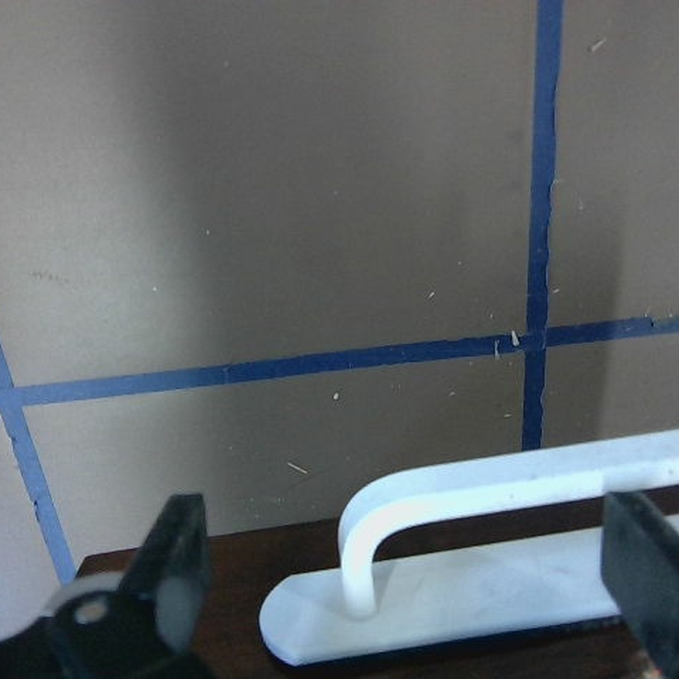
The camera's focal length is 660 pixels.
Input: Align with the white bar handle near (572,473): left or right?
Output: right
